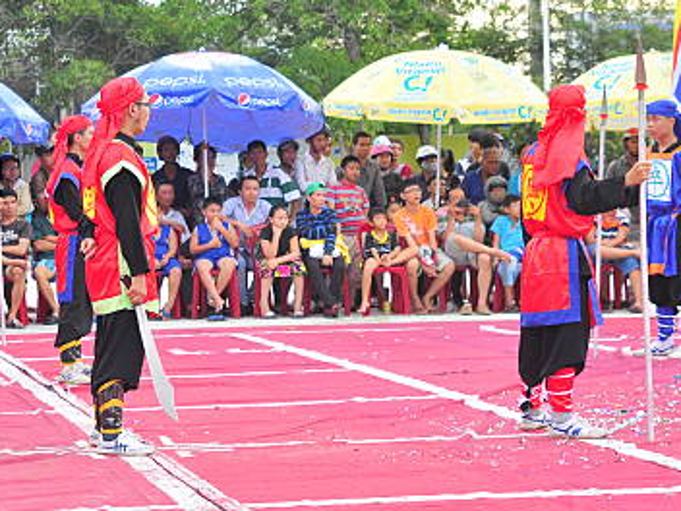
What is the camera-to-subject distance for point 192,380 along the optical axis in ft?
41.9

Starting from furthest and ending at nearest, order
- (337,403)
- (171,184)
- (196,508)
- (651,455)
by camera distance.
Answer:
(171,184), (337,403), (651,455), (196,508)

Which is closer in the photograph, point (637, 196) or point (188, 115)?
point (637, 196)

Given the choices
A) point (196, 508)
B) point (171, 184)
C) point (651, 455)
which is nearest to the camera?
point (196, 508)

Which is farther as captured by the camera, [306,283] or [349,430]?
[306,283]

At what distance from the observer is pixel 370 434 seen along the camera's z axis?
986 cm

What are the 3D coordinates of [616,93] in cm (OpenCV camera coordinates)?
(345, -202, 2140)

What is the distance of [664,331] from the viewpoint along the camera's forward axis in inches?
552

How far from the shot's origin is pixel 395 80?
20227 mm

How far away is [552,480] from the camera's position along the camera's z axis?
8243 millimetres

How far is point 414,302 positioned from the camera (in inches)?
748

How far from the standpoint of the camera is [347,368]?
13440 mm

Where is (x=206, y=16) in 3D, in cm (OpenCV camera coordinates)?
(-319, -566, 4059)

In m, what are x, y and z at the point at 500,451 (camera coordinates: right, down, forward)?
(0.85, 1.05, 9.13)

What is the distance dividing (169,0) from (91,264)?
1291 inches

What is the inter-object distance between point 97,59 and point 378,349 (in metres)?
31.2

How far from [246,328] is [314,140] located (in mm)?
3129

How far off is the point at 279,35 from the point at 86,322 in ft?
95.9

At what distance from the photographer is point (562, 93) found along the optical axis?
30.8 ft

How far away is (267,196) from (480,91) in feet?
9.66

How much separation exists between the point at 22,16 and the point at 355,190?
25.6 metres

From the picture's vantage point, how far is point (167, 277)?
1860 centimetres

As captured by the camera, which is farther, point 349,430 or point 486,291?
point 486,291
